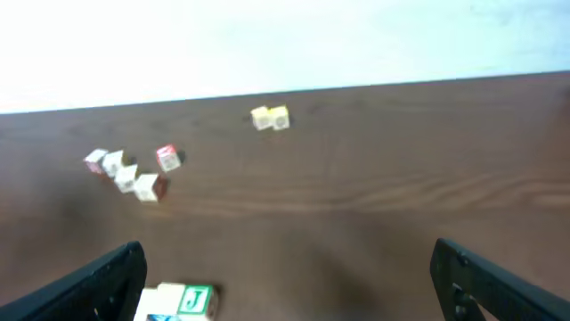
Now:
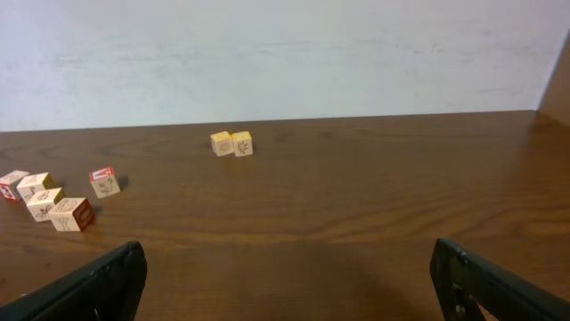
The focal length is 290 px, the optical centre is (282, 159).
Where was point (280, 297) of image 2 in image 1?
[317, 255]
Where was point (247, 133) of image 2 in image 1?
[283, 107]
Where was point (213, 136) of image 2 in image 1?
[253, 112]
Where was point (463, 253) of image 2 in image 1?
on the gripper
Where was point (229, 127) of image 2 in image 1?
[267, 99]
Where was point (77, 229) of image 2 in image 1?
[155, 199]
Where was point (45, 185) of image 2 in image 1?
[123, 163]
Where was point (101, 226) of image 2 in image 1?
[173, 197]
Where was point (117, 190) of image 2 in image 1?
[178, 164]
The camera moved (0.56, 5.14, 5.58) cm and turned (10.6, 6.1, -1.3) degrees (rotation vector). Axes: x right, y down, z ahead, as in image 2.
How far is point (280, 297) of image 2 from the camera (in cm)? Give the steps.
In image 1: (317, 255)
Lens distortion: small
Without the rotation = (317, 255) rotated by (-10.6, -6.1, 1.3) degrees = (285, 319)
Parallax in y = 319 - 297 = 22 px
Pixels from centre = 319 - 159 = 160 px
Depth = (focal length * move down - pixels from centre * move ahead) / parallax = (290 * 5.14 - 160 * 5.58) / 22 = (1490.6 - 892.8) / 22 = 597.8 / 22 = 27.2 cm
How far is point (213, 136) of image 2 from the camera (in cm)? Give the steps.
In image 1: (253, 112)
Lens distortion: small
Without the rotation = (253, 112) rotated by (-10.6, -6.1, 1.3) degrees = (222, 165)
Parallax in y = 165 - 136 = 29 px
Pixels from centre = 165 - 159 = 6 px
Depth = (focal length * move down - pixels from centre * move ahead) / parallax = (290 * 5.14 - 6 * 5.58) / 29 = (1490.6 - 33.48) / 29 = 1457.12 / 29 = 50.2 cm
